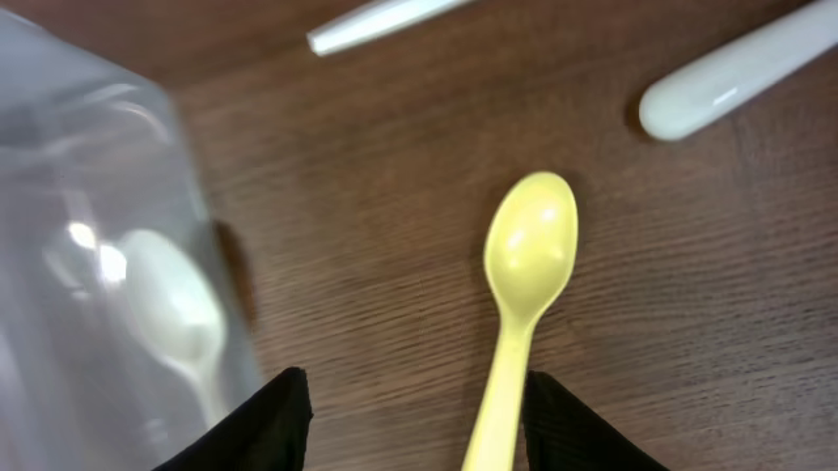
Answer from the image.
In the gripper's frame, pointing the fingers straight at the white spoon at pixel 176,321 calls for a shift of 4.1 in left and 1.6 in down.
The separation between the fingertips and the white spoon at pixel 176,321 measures 5.4 in.
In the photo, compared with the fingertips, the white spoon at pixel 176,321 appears higher.
